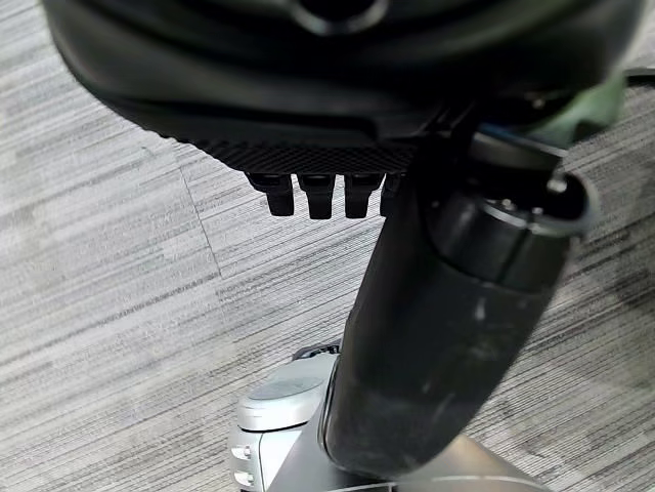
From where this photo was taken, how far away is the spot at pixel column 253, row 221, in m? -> Roughly 0.616 m.
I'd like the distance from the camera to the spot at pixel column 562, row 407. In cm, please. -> Roughly 54.5 cm.
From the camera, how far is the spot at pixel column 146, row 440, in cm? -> Roughly 55.0 cm.
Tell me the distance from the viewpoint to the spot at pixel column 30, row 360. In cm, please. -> Roughly 57.7 cm.
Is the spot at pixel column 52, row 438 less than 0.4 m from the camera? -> No.
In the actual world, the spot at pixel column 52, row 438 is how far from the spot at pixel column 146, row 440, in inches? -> Roughly 7.0 in.
